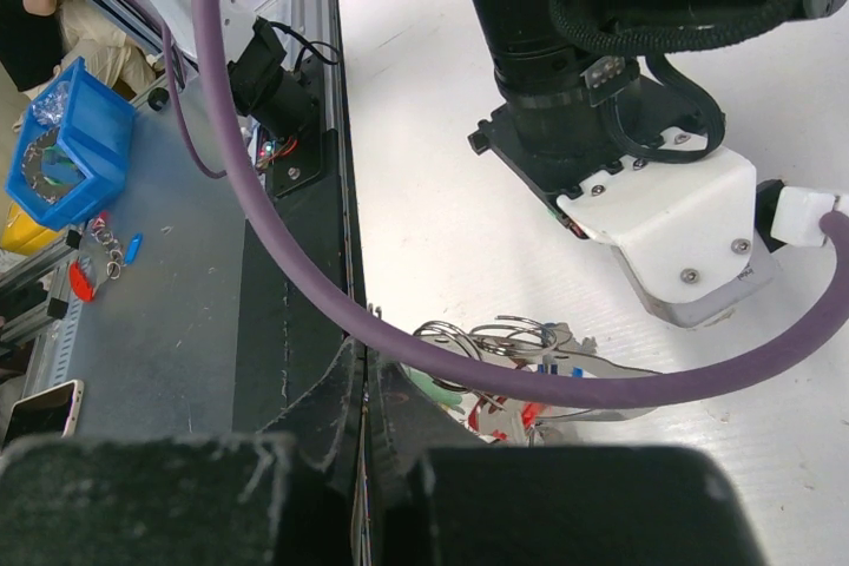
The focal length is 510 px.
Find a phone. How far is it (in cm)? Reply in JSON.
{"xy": [45, 413], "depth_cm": 65.7}
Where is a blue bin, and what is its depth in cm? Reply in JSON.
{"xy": [97, 120], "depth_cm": 80.9}
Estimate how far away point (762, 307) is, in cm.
27.6
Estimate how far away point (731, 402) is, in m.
0.268
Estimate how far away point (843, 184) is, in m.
0.277
